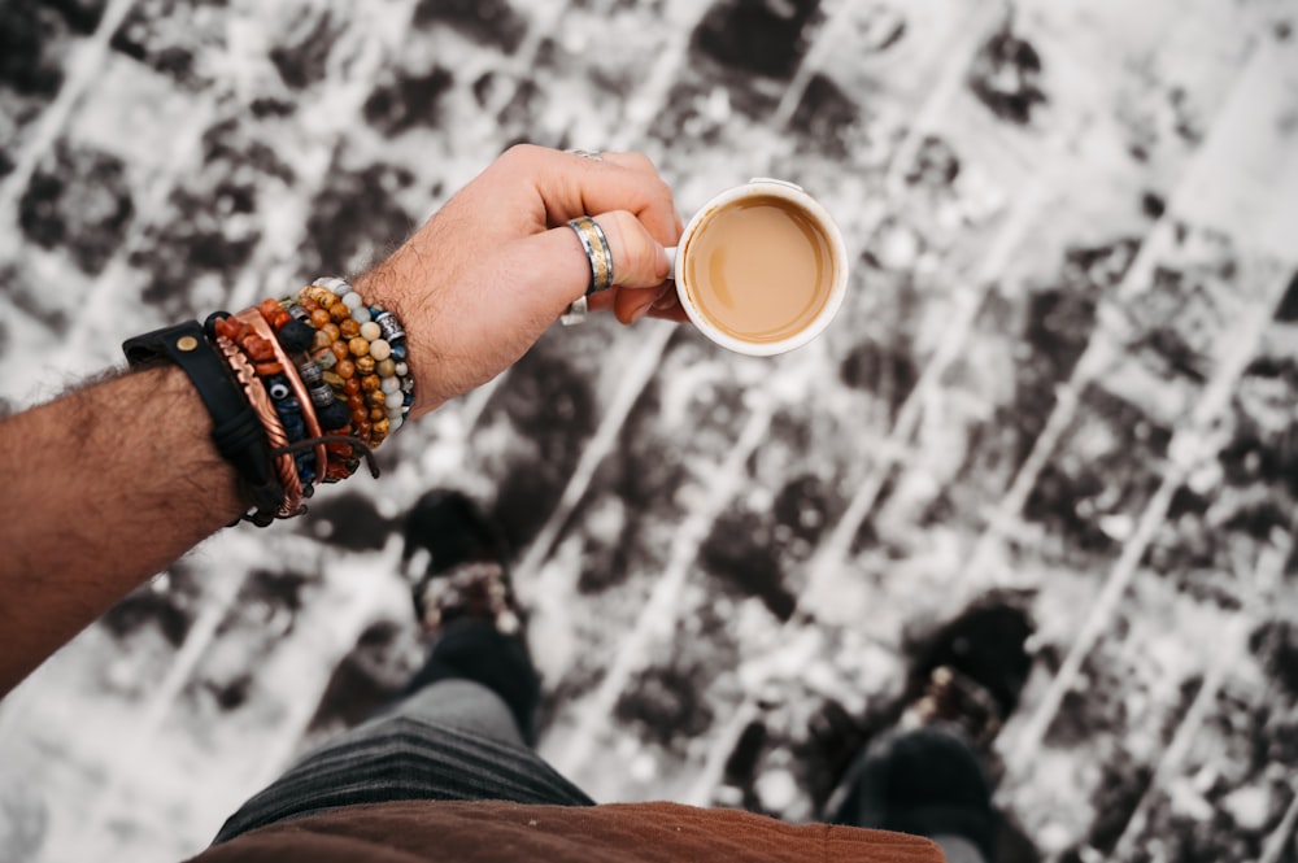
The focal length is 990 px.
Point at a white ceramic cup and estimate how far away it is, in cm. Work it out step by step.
Pixel: (820, 225)
Endpoints: (708, 336), (817, 201)
Size in the image = √((817 − 708)² + (336 − 201)²) = 174 px
Physical size ≈ 6.0 cm
Depth = focal length × physical size ÷ size in the image = 990 × 6.0 ÷ 174 = 34.1 cm
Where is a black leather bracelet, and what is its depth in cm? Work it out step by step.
Pixel: (218, 404)
Endpoints: (164, 328), (281, 500)
Size in the image = √((281 − 164)² + (500 − 328)²) = 208 px
Physical size ≈ 6.5 cm
Depth = focal length × physical size ÷ size in the image = 990 × 6.5 ÷ 208 = 30.9 cm
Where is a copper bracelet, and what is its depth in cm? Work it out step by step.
Pixel: (268, 425)
Endpoints: (223, 336), (301, 511)
Size in the image = √((301 − 223)² + (511 − 336)²) = 192 px
Physical size ≈ 6.1 cm
Depth = focal length × physical size ÷ size in the image = 990 × 6.1 ÷ 192 = 31.5 cm
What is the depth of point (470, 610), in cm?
50.7
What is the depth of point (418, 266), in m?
0.354
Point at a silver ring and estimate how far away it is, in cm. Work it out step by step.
Pixel: (595, 252)
Endpoints: (584, 216), (605, 290)
Size in the image = √((605 − 584)² + (290 − 216)²) = 77 px
Physical size ≈ 2.6 cm
Depth = focal length × physical size ÷ size in the image = 990 × 2.6 ÷ 77 = 33.4 cm
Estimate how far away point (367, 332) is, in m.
0.332
